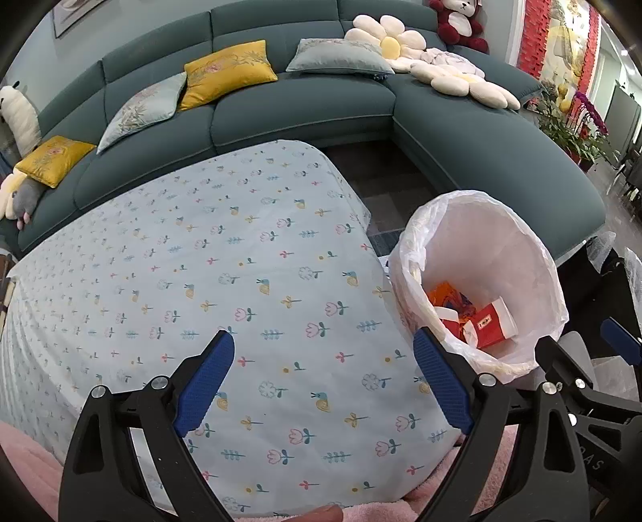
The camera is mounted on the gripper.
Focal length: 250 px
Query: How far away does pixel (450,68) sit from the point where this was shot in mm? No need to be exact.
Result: 845
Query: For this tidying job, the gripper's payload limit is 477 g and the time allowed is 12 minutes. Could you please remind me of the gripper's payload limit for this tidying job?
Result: The gripper's payload limit is 477 g.
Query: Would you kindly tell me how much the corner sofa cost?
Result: I'm sorry, but the sofa's price can't be told from the photo.
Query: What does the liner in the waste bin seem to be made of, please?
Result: Thin plastic
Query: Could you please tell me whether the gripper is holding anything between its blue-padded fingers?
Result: No, the gripper's fingers are open and nothing is held between them.
